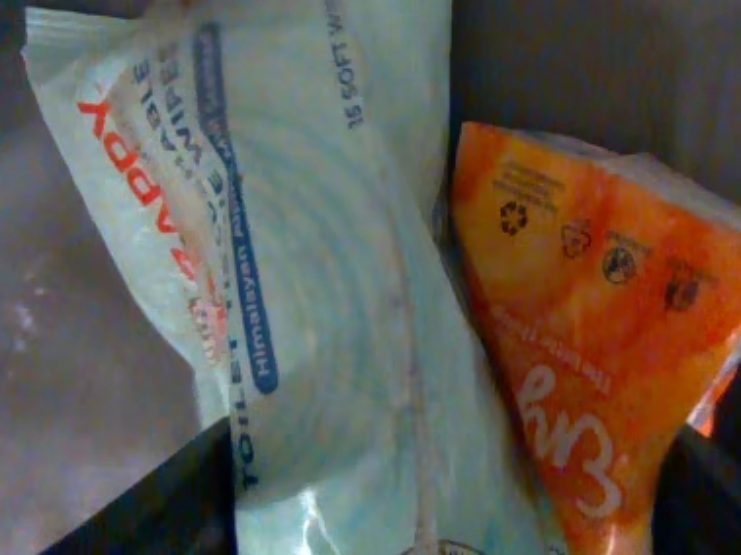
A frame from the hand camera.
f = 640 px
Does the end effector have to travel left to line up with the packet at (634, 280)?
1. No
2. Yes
1
